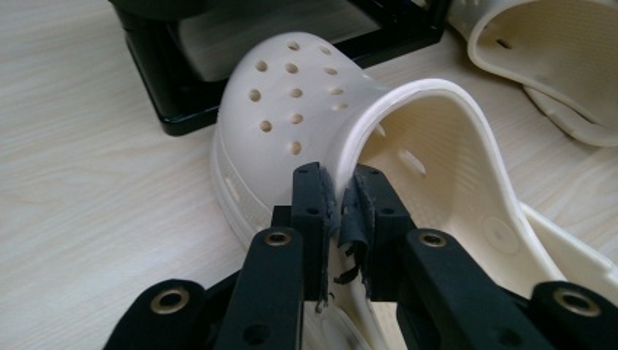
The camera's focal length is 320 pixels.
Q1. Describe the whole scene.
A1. A black two-jawed gripper reaches in from the bottom of the view, with its jaws on either side of the edge of a cream clog. Part of another cream clog is at the upper right, and a black frame-like object stands behind on the pale wood-grain surface.

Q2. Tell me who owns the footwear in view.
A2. Can't tell from the photo

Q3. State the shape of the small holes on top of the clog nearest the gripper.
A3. Round

Q4. How much more depth does the spot at pixel (80, 142) have than the spot at pixel (408, 283) (millimeters)? Answer in a sentence.
A4. It's 149 mm deeper.

